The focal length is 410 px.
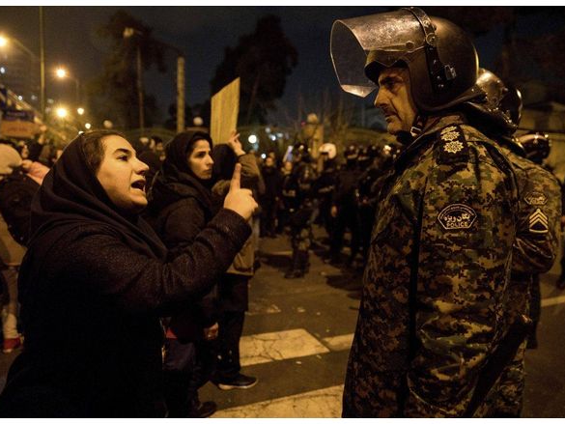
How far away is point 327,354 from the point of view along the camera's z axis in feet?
14.0

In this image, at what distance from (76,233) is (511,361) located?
2007 mm

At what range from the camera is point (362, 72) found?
2416 millimetres

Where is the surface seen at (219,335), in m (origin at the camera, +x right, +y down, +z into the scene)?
(-0.56, 1.09, 3.62)

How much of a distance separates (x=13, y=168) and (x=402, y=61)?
444 cm

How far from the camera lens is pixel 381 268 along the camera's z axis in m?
1.57

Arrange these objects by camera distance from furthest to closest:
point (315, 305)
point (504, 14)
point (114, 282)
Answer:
point (504, 14) → point (315, 305) → point (114, 282)

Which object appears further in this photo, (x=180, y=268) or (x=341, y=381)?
(x=341, y=381)

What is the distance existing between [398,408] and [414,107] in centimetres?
121

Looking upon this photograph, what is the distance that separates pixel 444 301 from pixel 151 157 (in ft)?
10.4

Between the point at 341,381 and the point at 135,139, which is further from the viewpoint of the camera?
the point at 135,139

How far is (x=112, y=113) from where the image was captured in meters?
37.3

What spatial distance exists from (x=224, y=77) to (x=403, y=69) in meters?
32.6

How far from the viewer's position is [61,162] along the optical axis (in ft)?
5.51

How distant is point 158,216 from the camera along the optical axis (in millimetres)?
2812

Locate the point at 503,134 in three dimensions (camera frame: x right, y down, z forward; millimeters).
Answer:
(1097, -383, 2016)

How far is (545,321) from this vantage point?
5.21 metres

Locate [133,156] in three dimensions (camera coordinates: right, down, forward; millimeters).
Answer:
(-670, -248, 1844)

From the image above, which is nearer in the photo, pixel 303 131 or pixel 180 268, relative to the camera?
pixel 180 268

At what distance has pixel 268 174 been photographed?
1130 cm

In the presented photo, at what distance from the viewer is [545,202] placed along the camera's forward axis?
8.27ft

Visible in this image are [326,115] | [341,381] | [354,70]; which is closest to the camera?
[354,70]

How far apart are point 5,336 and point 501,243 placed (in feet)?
15.9
